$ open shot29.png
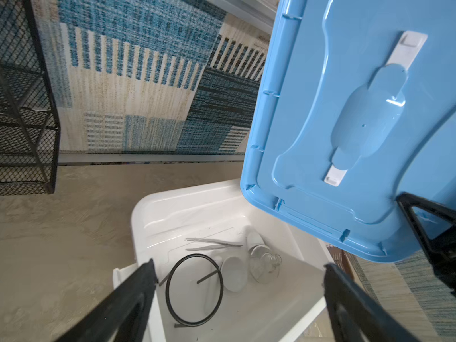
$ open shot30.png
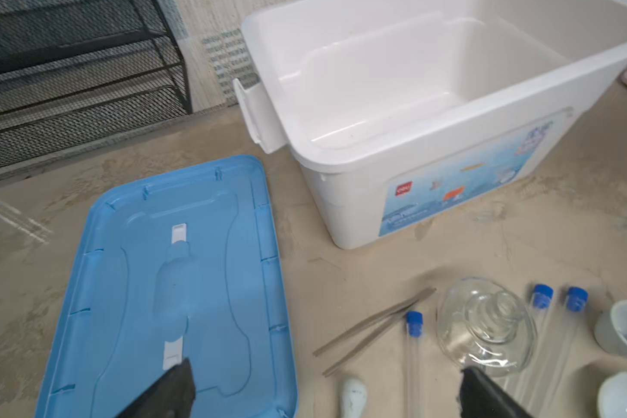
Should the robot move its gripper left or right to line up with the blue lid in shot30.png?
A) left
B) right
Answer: A)
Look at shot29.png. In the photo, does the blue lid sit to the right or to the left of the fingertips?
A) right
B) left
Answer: A)
